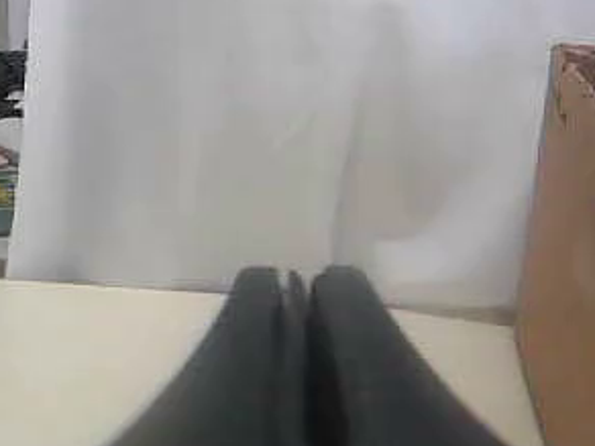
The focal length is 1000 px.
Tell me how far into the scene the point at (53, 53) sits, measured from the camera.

65.6 cm

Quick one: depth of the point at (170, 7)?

64.6 cm

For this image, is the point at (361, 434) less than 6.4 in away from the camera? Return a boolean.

True

